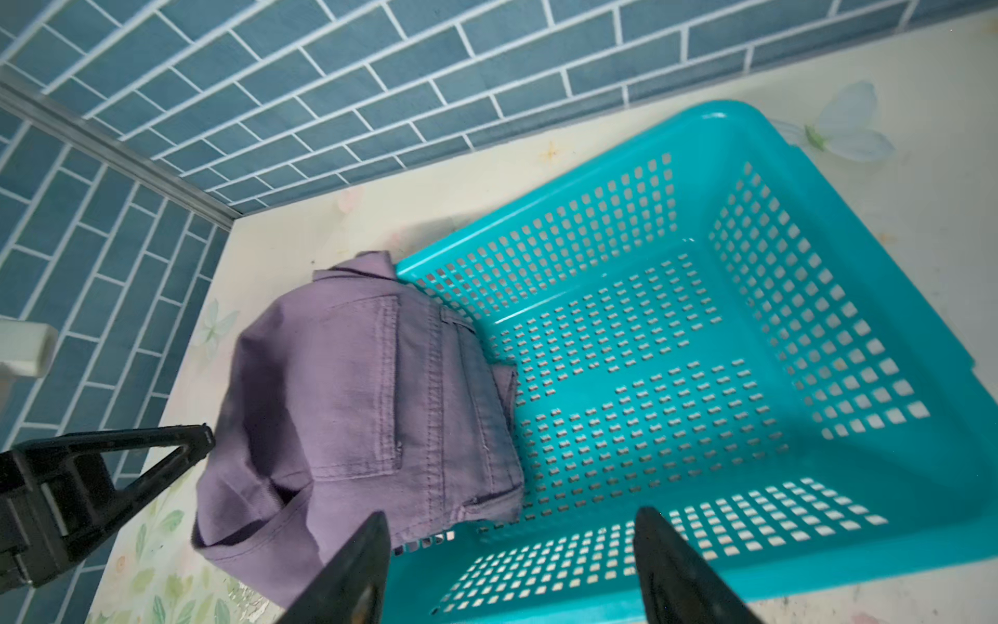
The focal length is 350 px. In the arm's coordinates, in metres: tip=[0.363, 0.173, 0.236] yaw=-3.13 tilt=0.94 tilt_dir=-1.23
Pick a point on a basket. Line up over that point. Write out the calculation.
Basket: pixel (750, 386)
Going straight down, the gripper lands at: (614, 497)
Gap right in the picture ≈ 0.107 m
Gap up in the picture ≈ 0.072 m
Picture right, in the arm's axes = (cos(yaw), sin(yaw)) = (cos(-3.13), sin(-3.13)) = (-1.000, -0.012)
Picture up, in the arm's axes = (-sin(yaw), cos(yaw)) = (0.012, -1.000)
Move = gap right × picture right + gap up × picture up = 0.107 × (-1.000, -0.012) + 0.072 × (0.012, -1.000) = (-0.106, -0.073) m
New position = tip + move = (0.363, 0.173) + (-0.106, -0.073) = (0.257, 0.100) m
Distance to move = √((-0.106)² + (-0.073)²) = 0.129 m
Lined up already (within 0.02 m)? 0.129 ≥ 0.02, so no
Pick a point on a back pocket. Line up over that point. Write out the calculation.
Back pocket: pixel (341, 349)
Going straight down, the gripper lands at: (614, 497)
Gap right in the picture ≈ -0.173 m
Gap up in the picture ≈ 0.094 m
Picture right, in the arm's axes = (cos(yaw), sin(yaw)) = (cos(-3.13), sin(-3.13)) = (-1.000, -0.012)
Picture up, in the arm's axes = (-sin(yaw), cos(yaw)) = (0.012, -1.000)
Move = gap right × picture right + gap up × picture up = -0.173 × (-1.000, -0.012) + 0.094 × (0.012, -1.000) = (0.174, -0.092) m
New position = tip + move = (0.363, 0.173) + (0.174, -0.092) = (0.537, 0.081) m
Distance to move = √(0.174² + (-0.092)²) = 0.197 m
Lined up already (within 0.02 m)? 0.197 ≥ 0.02, so no
